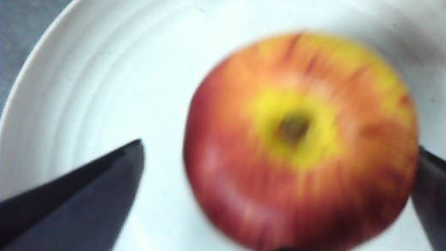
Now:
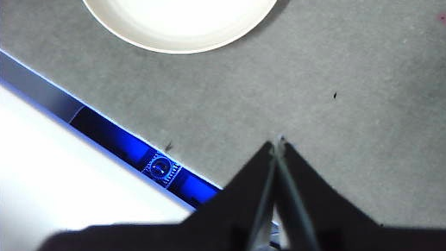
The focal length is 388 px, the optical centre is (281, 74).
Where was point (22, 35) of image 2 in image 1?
out of view
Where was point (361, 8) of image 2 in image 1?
out of view
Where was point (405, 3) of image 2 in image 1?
out of view
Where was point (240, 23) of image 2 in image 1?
out of view
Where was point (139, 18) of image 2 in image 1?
out of view
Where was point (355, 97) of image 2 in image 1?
out of view
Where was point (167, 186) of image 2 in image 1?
out of view
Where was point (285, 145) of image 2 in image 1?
on the gripper
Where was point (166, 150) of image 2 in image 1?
out of view
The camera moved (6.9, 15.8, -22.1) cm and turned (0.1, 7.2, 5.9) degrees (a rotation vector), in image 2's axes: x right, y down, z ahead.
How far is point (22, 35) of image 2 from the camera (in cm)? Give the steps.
Match in image 1: out of view, so can't triangulate
Depth by eye ≈ 36.5 cm
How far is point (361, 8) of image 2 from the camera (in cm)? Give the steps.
Match in image 1: out of view, so can't triangulate
Depth by eye ≈ 38.4 cm
